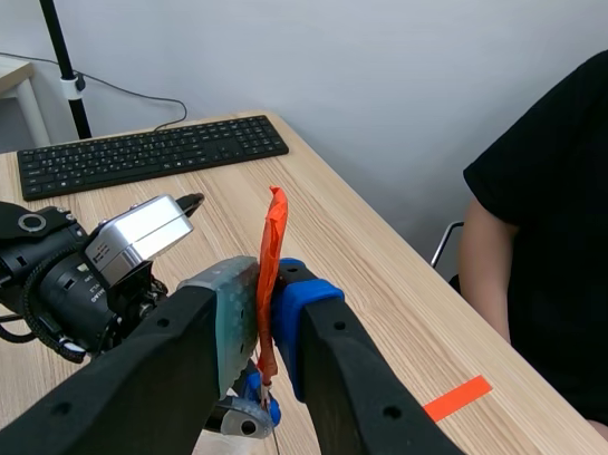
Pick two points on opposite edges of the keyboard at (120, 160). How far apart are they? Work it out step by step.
Physical size ≈ 41.7 cm
Edge pixels: (19, 176), (280, 135)
Size in the image = √((280 - 19)² + (176 - 135)²) = 264 px
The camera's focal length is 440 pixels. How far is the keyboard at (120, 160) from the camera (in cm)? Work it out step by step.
Depth = focal length · physical size / size in the image = 440 · 41.7 / 264 = 69.5 cm
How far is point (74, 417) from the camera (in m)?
0.06
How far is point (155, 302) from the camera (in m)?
0.27
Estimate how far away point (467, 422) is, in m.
0.45
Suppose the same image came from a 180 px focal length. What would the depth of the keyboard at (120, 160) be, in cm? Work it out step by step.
Depth = focal length · physical size / size in the image = 180 · 41.7 / 264 = 28.4 cm
